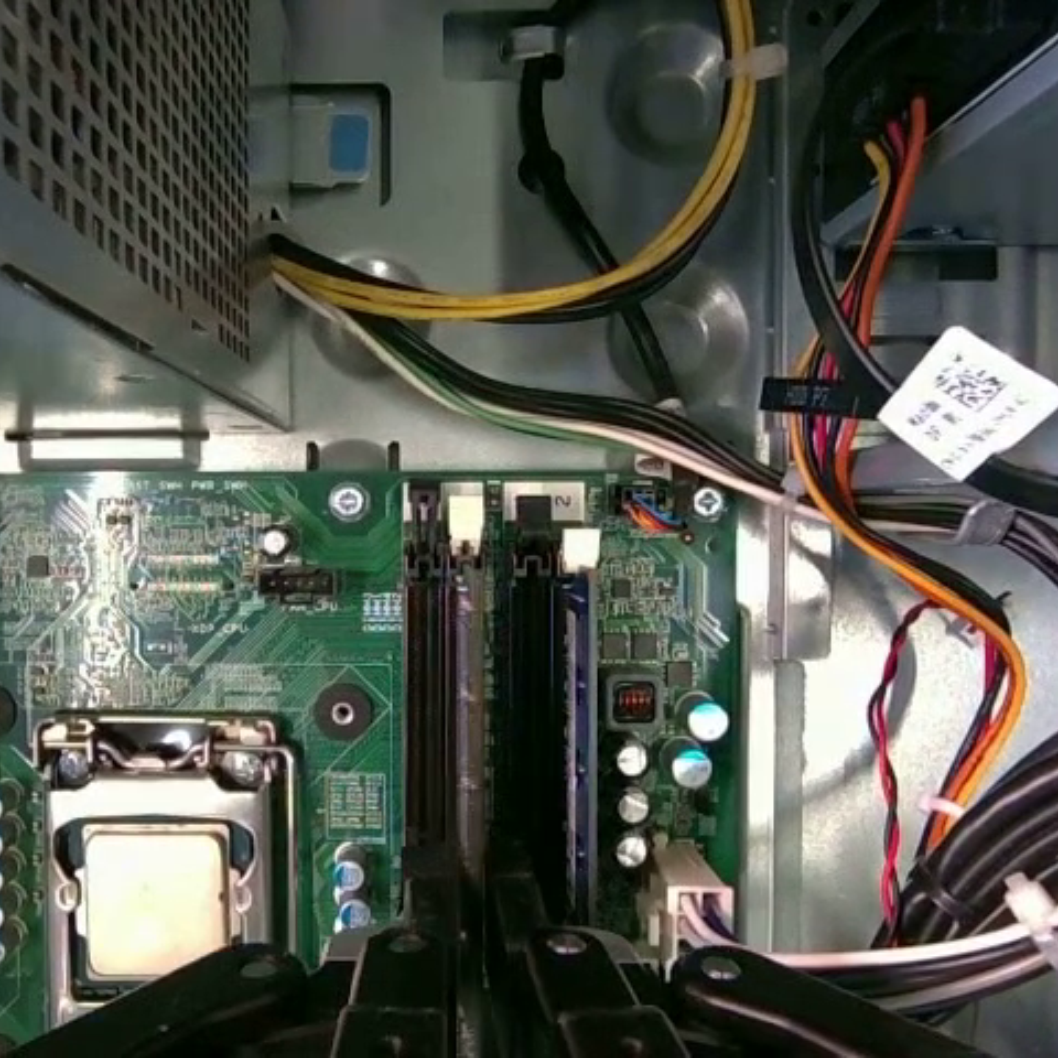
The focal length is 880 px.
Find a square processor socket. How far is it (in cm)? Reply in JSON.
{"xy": [153, 880], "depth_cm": 17.5}
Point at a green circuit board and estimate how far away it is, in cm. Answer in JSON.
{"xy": [100, 594], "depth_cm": 18.0}
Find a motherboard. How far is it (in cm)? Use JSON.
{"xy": [65, 737], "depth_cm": 17.8}
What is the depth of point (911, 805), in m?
0.19
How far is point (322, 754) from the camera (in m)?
0.18
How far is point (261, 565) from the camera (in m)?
0.18
